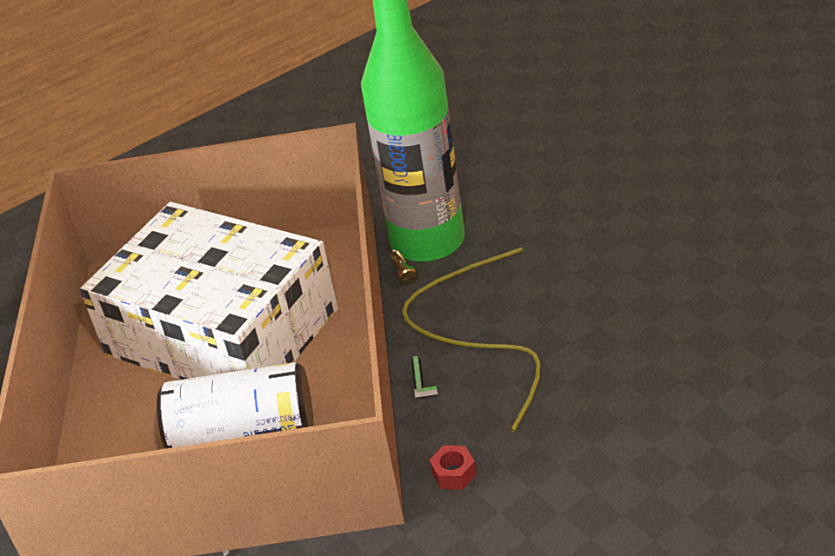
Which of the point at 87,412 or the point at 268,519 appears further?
the point at 87,412

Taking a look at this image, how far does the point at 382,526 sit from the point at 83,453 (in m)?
0.285

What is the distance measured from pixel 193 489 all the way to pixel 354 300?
0.312 m

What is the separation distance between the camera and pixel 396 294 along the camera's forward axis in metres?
1.248

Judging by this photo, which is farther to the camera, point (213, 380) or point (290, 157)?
point (290, 157)

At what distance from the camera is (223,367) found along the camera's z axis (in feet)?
3.736

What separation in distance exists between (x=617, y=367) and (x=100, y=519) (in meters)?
0.452

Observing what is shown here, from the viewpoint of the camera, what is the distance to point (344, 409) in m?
1.136

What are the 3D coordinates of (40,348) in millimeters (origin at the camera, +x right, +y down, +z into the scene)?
(-328, 62, 1136)

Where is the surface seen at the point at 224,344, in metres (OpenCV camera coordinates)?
(-0.165, 0.057, 1.115)

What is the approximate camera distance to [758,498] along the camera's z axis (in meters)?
1.011

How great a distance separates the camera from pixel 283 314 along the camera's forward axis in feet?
3.786

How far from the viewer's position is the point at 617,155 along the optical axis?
4.505 feet

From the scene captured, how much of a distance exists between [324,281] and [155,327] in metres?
0.160

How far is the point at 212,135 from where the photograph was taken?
1.500 meters

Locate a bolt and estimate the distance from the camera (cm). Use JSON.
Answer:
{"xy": [404, 270], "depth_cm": 124.4}

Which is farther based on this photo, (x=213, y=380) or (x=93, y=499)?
(x=213, y=380)

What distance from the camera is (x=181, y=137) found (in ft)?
4.939

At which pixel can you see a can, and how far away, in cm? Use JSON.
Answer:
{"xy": [234, 405], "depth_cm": 107.2}
